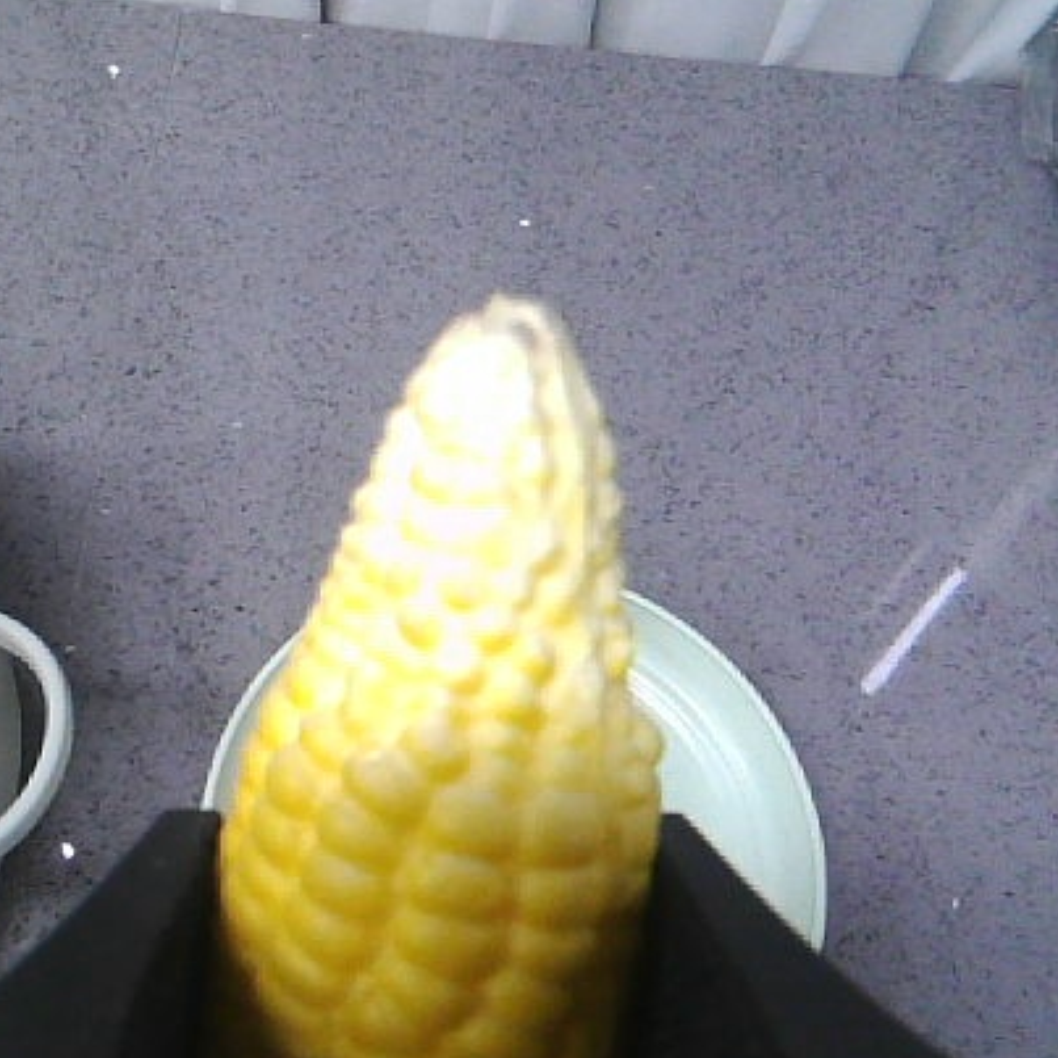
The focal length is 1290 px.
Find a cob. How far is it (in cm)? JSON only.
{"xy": [437, 849], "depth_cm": 9.4}
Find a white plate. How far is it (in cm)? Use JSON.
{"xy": [733, 781], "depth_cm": 41.5}
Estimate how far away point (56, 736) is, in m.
0.304
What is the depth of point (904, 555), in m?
0.469
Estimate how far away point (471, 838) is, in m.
0.094
